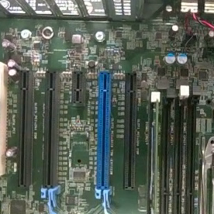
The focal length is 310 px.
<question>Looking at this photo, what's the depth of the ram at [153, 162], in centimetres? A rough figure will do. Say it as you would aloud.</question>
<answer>Twenty-four centimetres</answer>
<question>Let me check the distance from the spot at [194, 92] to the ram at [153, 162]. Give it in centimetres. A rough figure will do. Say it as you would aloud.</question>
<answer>Six centimetres</answer>
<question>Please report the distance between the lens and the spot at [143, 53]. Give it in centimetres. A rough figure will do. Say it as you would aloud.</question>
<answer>Twenty-five centimetres</answer>
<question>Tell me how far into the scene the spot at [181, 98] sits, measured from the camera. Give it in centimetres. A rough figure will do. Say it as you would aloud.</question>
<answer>Twenty-three centimetres</answer>
